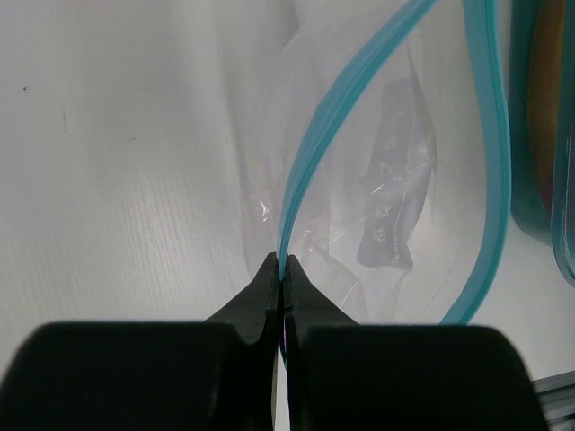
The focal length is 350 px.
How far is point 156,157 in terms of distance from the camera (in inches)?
10.30

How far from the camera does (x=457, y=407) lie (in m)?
0.03

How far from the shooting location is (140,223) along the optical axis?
0.27 meters

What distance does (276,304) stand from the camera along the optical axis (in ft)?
0.30

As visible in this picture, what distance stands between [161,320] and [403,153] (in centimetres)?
24.4

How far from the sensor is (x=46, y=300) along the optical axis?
0.27 m

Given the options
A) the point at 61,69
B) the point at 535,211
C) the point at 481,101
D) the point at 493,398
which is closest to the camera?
the point at 493,398

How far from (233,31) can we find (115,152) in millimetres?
123

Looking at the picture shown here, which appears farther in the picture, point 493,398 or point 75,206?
point 75,206

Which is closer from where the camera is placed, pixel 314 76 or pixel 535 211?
pixel 314 76

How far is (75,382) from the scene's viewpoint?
0.03 m

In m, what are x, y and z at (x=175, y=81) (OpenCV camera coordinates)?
(-0.083, -0.100, 0.254)

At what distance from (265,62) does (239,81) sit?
0.02 metres

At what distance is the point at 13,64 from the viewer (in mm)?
235

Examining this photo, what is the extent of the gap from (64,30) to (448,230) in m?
0.34

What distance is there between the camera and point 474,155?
0.30 meters

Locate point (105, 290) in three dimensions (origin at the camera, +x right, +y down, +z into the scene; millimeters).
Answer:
(-145, 57, 274)

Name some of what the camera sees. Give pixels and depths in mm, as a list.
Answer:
- teal zipper (334, 106): 276 mm
